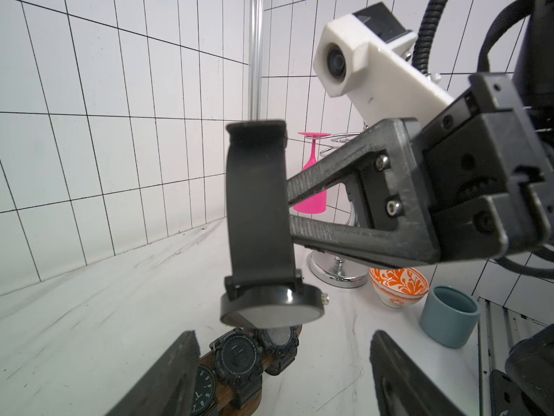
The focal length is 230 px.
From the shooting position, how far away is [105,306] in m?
0.399

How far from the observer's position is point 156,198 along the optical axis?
640 millimetres

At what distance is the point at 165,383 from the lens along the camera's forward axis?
69 mm

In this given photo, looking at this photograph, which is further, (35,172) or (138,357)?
(35,172)

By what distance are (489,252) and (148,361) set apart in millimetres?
398

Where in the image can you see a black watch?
(257, 216)

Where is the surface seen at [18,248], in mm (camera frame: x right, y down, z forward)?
(-504, 73, 451)

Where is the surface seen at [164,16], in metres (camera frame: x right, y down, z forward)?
(-0.260, -0.415, 0.539)

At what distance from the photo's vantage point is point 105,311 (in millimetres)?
391

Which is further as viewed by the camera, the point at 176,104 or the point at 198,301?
the point at 176,104

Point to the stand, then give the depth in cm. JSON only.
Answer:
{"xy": [210, 358], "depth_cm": 24.4}

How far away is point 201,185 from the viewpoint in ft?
2.421

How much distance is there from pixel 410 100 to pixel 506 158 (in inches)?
2.34

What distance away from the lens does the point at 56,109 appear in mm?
444

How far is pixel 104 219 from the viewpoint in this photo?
55.3 cm

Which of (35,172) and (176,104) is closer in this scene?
(35,172)

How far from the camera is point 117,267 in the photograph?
491mm

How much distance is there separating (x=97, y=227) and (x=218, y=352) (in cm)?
48.2

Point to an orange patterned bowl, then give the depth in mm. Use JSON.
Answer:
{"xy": [397, 286], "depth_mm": 449}

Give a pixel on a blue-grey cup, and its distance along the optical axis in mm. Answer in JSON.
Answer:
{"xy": [449, 315], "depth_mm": 381}

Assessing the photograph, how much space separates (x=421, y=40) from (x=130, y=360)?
44.9 cm
